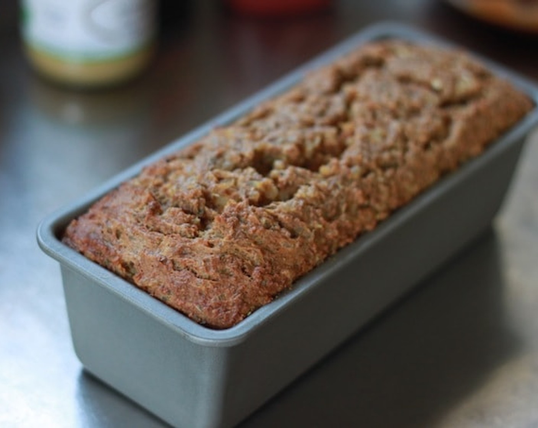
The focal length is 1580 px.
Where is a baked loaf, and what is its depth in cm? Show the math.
Location: (296, 179)
Endpoints: (112, 269), (499, 79)
Apparent size = √((499 - 112)² + (269 - 79)²) = 431 px
Real size ≈ 19.5 cm
Distance from the camera = focal length · real size / apparent size = 1580 · 19.5 / 431 = 71.5 cm
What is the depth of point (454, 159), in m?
0.756
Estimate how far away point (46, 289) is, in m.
0.774
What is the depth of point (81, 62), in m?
0.897
